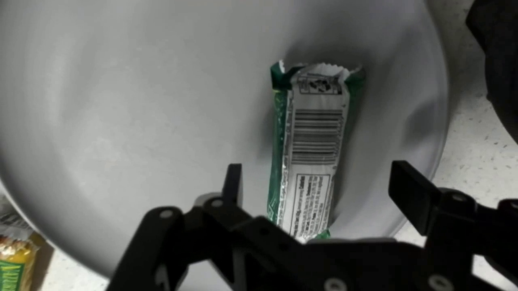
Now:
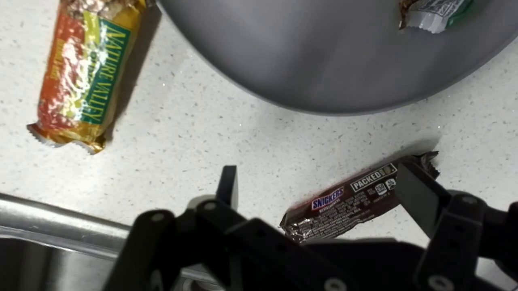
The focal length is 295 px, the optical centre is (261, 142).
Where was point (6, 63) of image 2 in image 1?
out of view
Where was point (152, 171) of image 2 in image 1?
out of view
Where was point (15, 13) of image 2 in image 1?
out of view
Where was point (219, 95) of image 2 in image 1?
hidden
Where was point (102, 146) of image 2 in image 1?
out of view
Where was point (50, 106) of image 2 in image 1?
out of view
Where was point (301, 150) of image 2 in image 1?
out of view
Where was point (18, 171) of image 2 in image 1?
out of view
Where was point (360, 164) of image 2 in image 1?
out of view
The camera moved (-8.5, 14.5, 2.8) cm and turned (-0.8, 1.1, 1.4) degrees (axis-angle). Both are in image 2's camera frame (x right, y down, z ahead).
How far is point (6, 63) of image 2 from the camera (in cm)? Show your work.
Match in image 1: out of view, so can't triangulate
Depth by eye ≈ 19.3 cm
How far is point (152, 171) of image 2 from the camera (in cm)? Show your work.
Match in image 1: out of view, so can't triangulate
Depth by eye ≈ 23.7 cm
